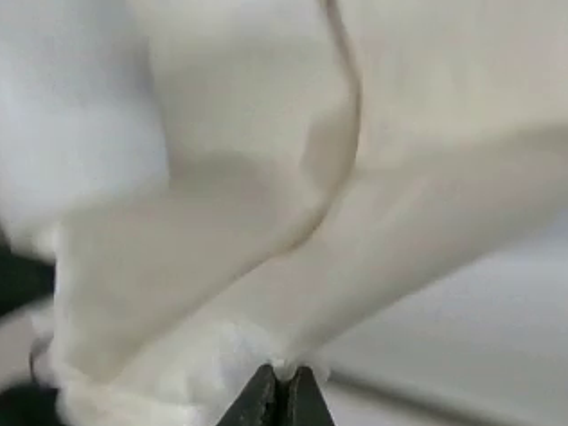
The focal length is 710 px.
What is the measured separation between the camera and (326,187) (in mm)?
281

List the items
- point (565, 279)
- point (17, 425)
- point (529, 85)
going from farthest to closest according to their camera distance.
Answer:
point (17, 425) > point (565, 279) > point (529, 85)

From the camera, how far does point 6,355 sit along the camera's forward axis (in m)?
0.807

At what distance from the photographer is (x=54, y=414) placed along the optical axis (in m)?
0.515

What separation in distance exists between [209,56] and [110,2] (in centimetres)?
7.5

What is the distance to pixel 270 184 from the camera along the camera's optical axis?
299 millimetres

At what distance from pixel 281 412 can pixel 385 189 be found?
0.468ft

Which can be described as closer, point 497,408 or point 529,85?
point 529,85

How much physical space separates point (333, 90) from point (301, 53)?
0.021 m

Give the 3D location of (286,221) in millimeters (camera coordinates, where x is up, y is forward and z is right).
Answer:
(-4, 273, 1)

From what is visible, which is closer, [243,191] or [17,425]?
[243,191]

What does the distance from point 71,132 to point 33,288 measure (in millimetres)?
182

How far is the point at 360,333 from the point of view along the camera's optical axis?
0.349 meters

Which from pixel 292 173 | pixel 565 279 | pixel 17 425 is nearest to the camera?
pixel 565 279

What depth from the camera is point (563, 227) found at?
0.771 feet

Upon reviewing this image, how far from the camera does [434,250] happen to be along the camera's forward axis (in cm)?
22.0

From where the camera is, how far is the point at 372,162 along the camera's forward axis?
27.0 cm

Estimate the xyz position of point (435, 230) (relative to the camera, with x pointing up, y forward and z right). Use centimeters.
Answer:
(-0.6, 22.1, 4.8)

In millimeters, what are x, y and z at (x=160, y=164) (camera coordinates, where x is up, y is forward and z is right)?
(27, 409, -69)

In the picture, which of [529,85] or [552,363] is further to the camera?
[552,363]

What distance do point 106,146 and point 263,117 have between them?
0.561 ft

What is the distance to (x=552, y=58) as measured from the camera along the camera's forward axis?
0.689 ft

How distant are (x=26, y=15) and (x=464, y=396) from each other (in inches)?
13.13
